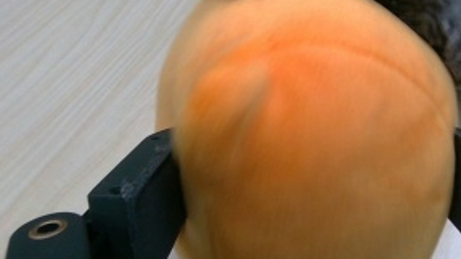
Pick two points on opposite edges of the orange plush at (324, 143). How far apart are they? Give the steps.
Actual size: about 6.7 cm
Edge pixels: (175, 143), (452, 143)
Apparent size = 452 - 175 = 277 px
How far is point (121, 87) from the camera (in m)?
0.239
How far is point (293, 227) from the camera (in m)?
0.073
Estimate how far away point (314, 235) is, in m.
0.073
